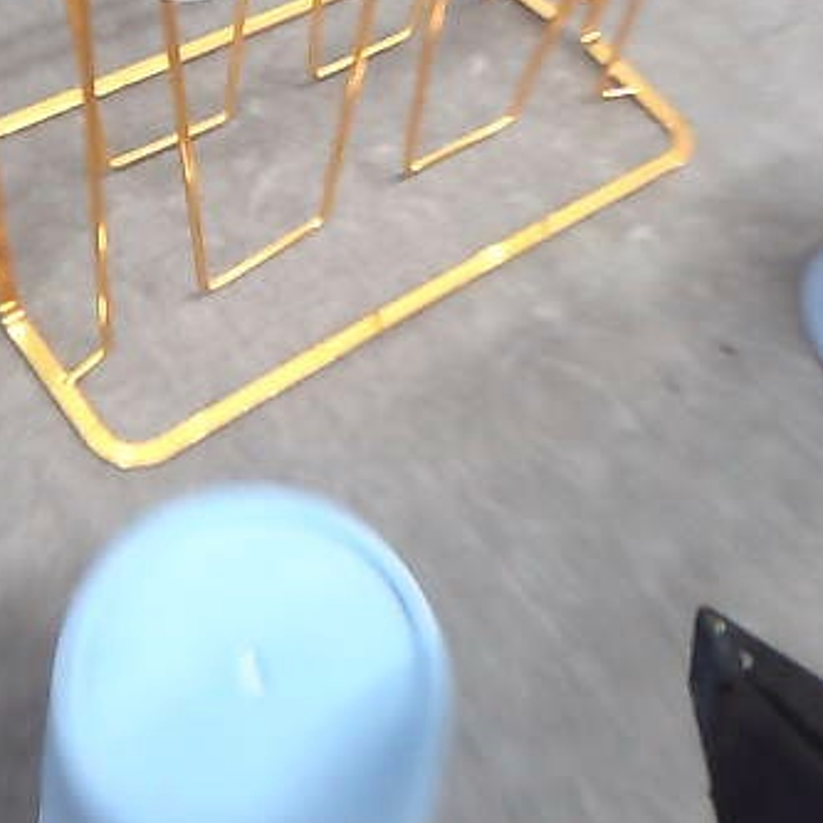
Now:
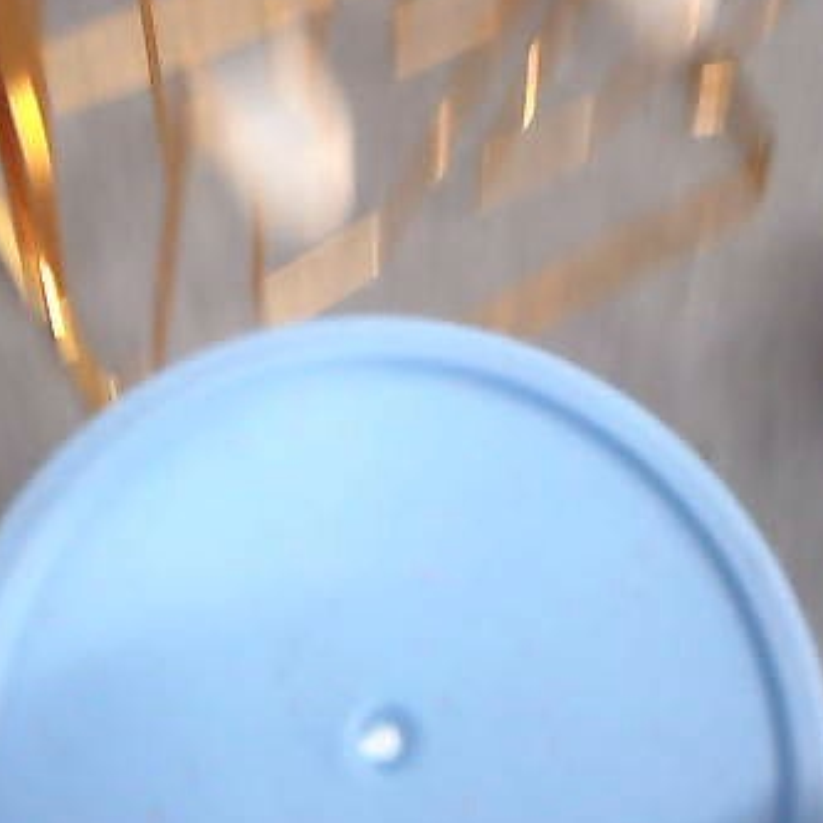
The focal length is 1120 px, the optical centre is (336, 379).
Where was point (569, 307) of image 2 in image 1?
[513, 266]
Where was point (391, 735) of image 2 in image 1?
moved
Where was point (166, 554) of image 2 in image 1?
moved
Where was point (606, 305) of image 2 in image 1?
[550, 261]
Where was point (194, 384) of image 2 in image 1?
moved
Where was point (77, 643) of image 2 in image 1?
moved
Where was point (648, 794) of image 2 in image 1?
moved
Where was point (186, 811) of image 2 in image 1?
moved
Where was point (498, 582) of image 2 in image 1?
moved
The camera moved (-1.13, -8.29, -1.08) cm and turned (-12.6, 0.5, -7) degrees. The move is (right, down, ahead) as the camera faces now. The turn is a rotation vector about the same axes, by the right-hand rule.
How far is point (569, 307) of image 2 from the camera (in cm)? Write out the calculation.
Match in image 1: (513, 266)
Lens distortion: small
Corrected for the turn = (513, 266) rotated by (12.6, -0.5, 7) degrees = (539, 32)
Disparity in y = 32 - 307 = -275 px
Pixels from centre = 32 - 379 = -347 px
Depth = (focal length * move down - pixels from centre * move ahead) / disparity = (1120 * (-8.29) - (-347) * (-1.08)) / (-275) = (-9284.8 - 374.76) / (-275) = -9659.56 / (-275) = 35.1 cm
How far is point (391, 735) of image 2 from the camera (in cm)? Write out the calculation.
Match in image 1: it moved, so can't triangulate
Depth ~ 7.4 cm
